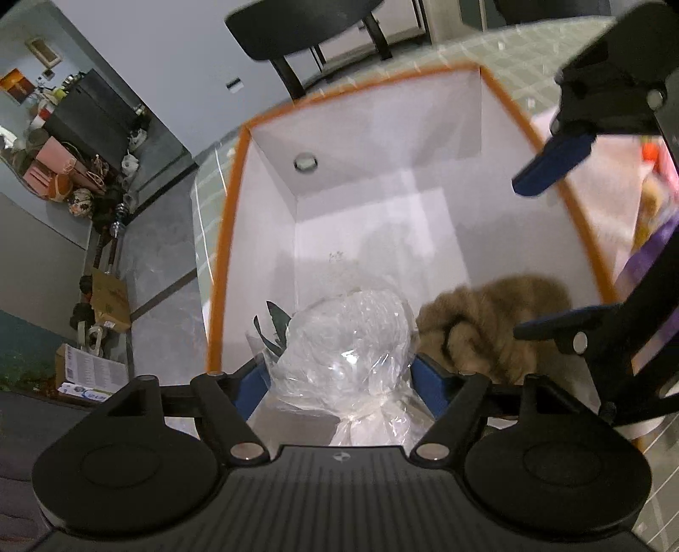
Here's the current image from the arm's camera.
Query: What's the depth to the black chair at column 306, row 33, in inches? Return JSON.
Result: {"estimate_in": 24.5}
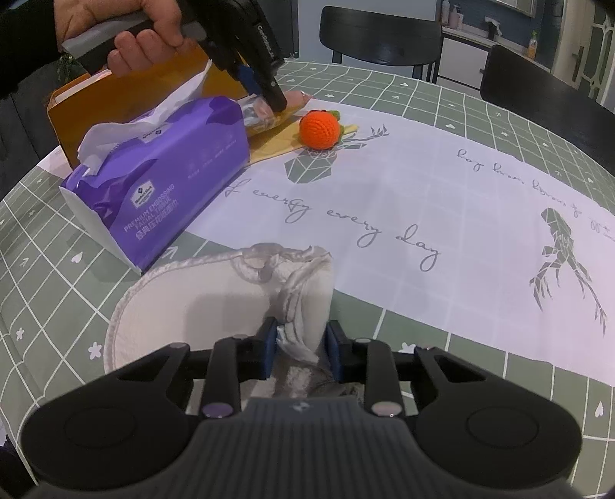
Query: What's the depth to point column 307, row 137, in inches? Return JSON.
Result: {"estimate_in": 11.2}
